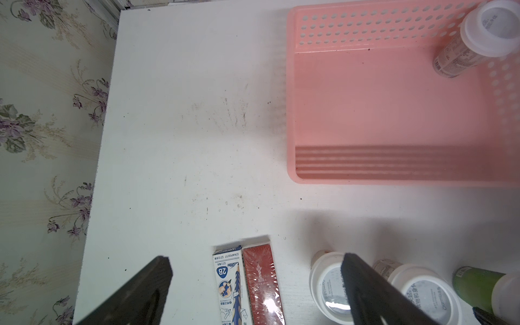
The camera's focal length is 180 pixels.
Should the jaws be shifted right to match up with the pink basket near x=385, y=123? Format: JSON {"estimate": true}
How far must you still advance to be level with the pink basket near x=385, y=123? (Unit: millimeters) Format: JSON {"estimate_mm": 243}
